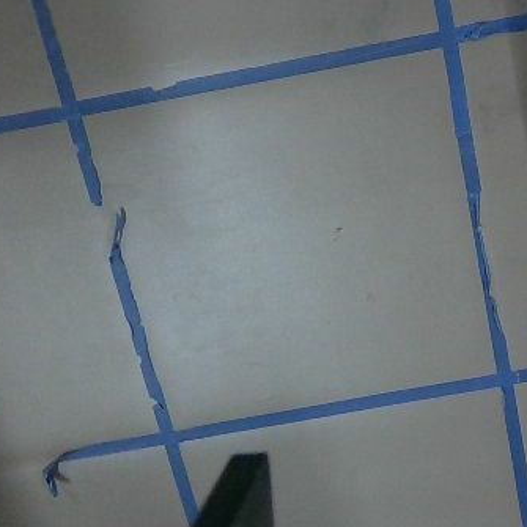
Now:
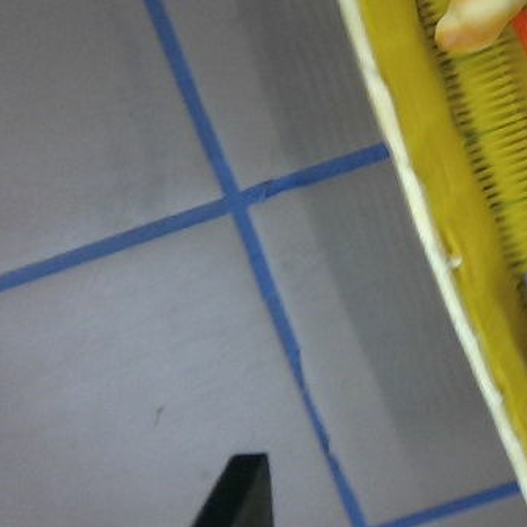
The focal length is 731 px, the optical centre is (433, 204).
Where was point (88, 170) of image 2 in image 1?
out of view
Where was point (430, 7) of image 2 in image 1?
out of view
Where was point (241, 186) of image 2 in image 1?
[456, 23]
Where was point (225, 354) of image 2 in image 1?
[410, 184]
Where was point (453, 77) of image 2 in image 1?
out of view
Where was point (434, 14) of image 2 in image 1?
out of view
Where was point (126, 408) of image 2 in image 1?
[308, 223]
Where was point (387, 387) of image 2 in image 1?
out of view
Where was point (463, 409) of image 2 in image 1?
out of view
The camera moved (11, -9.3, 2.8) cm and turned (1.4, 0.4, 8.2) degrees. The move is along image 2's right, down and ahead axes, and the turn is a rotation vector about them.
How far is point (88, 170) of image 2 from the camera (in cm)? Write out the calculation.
Match in image 1: out of view, so can't triangulate
Depth by eye ≈ 42.8 cm
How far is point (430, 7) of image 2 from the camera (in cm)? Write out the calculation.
Match in image 1: out of view, so can't triangulate
Depth by eye ≈ 40.8 cm
